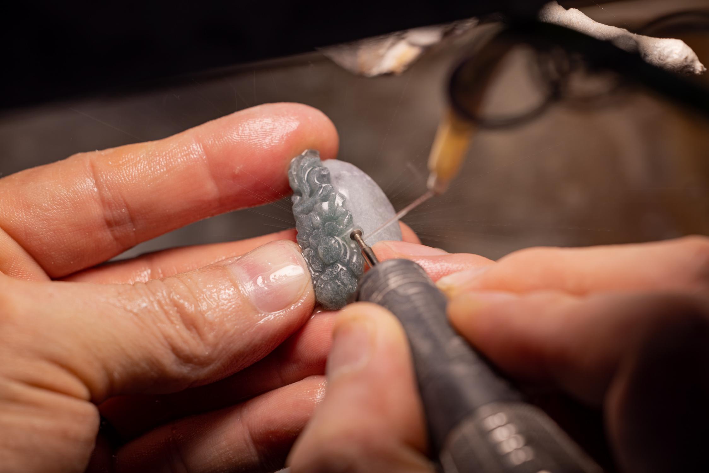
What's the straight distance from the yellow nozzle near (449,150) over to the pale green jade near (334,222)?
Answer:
3.4 centimetres
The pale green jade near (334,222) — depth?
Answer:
13.7 centimetres
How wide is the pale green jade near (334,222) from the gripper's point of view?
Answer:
2.5 centimetres
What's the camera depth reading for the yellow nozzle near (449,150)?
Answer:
12.0 centimetres
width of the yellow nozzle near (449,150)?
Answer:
0.7 centimetres
